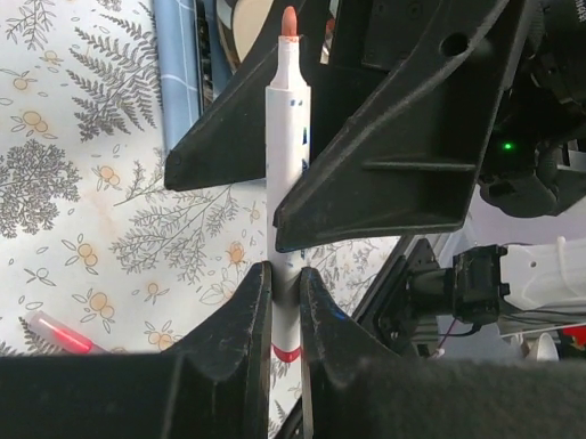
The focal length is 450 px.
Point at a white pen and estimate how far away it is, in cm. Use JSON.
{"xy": [287, 94], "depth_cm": 12.0}
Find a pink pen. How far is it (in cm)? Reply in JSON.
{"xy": [41, 324], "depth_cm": 27.3}
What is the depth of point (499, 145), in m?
0.25
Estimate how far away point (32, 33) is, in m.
0.31
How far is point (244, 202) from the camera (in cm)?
42.8
